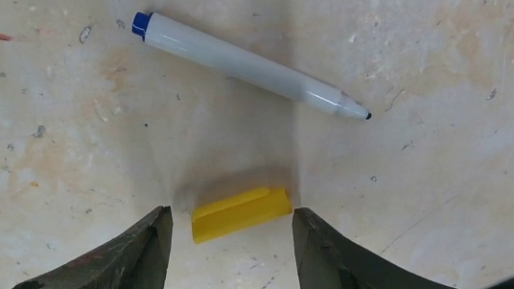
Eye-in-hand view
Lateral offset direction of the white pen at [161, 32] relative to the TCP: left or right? Left, as far as I can tell.
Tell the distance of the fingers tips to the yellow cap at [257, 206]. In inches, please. Roughly 0.4 inches.
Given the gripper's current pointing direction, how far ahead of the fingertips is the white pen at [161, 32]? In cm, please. 2.7 centimetres more.
